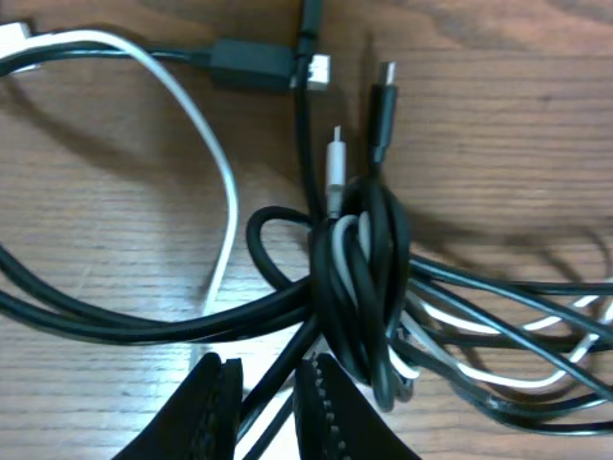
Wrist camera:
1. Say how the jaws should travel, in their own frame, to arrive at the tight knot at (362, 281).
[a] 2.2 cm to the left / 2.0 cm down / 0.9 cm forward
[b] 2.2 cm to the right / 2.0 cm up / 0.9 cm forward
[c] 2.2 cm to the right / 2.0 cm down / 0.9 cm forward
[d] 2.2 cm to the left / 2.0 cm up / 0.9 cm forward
b
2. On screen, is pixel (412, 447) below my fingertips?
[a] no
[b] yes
b
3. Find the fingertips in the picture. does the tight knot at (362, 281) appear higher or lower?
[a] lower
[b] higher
b
